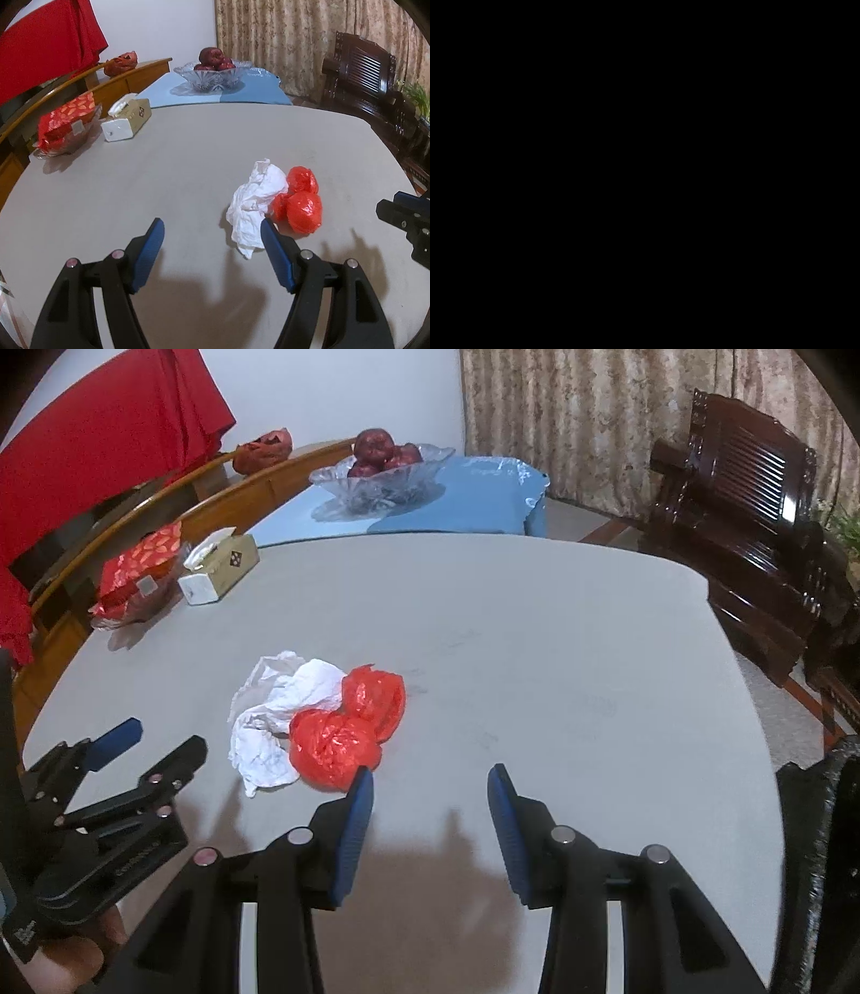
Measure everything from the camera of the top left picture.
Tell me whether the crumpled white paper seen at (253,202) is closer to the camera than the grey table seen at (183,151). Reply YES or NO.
YES.

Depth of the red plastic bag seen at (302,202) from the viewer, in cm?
Around 15.7 cm.

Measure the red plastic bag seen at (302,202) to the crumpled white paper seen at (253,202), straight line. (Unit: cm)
Around 5.1 cm.

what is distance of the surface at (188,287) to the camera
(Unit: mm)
Around 143 mm.

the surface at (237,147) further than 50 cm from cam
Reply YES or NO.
NO.

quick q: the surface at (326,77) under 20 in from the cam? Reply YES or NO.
NO.

